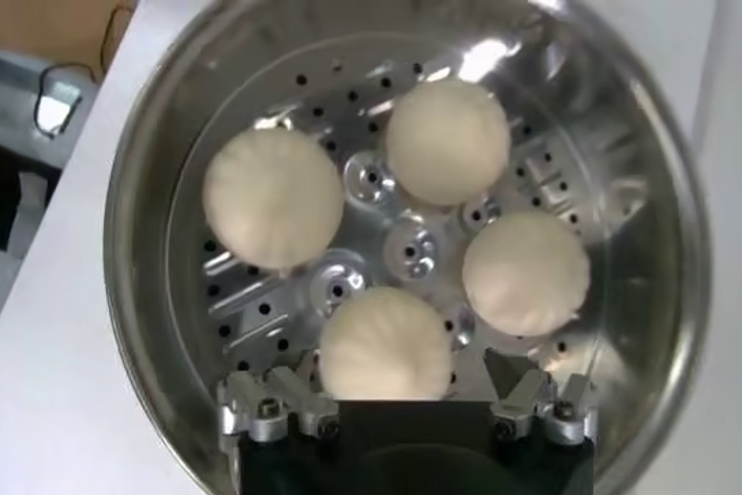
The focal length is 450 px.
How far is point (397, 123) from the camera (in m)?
0.26
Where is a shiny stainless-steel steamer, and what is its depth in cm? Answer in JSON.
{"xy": [303, 64], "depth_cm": 27.5}
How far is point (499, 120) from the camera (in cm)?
25.7
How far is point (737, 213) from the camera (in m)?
0.43
